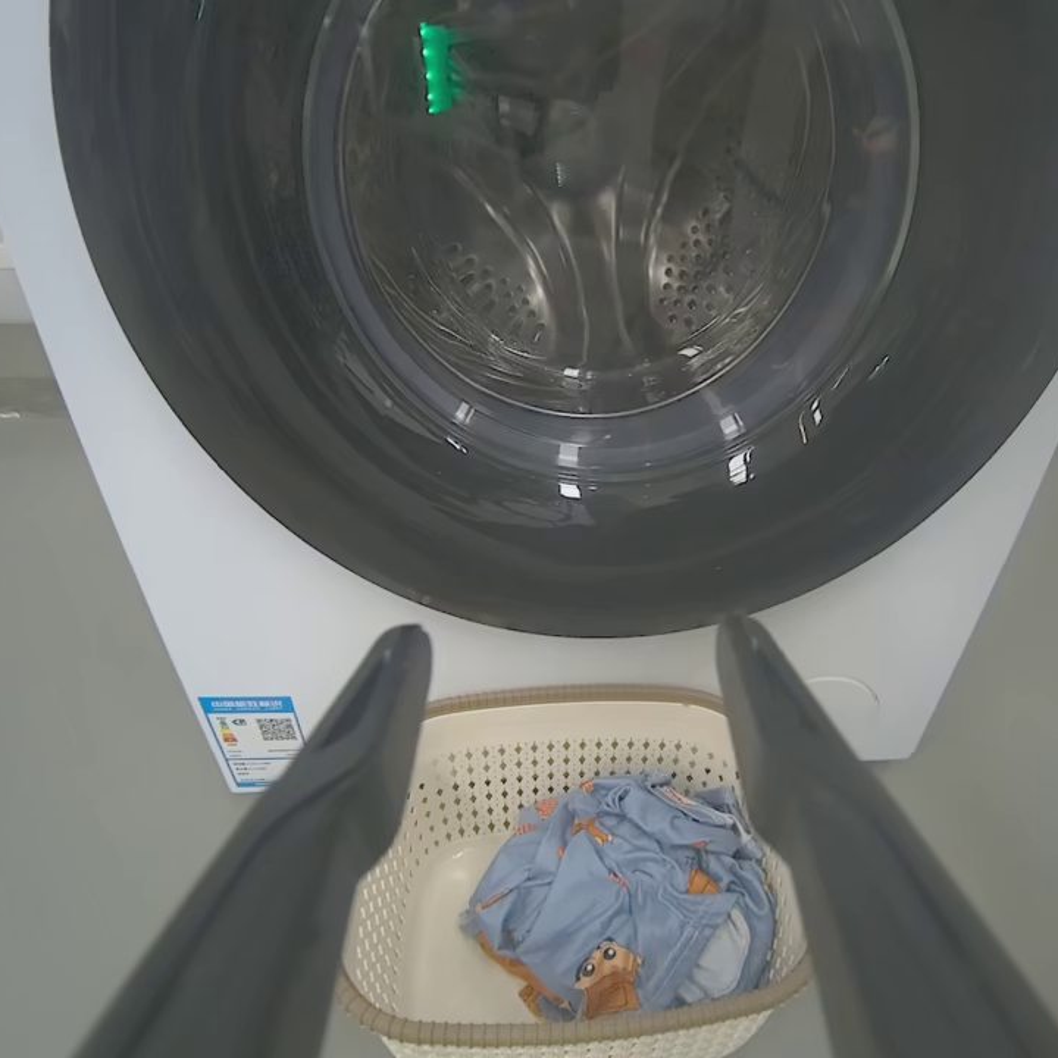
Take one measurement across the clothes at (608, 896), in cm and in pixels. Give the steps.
Real size ≈ 19.9 cm
Edges: (460, 913), (768, 878)
Size in pixels = √((768 − 460)² + (913 − 878)²) = 310 px
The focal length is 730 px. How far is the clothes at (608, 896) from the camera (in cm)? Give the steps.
Distance = focal length × real size / size in pixels = 730 × 19.9 / 310 = 46.9 cm
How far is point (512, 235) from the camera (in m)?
0.397
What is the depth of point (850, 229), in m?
0.382
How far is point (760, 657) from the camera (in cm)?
9.5
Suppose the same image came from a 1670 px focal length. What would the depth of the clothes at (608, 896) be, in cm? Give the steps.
Distance = focal length × real size / size in pixels = 1670 × 19.9 / 310 = 107.2 cm
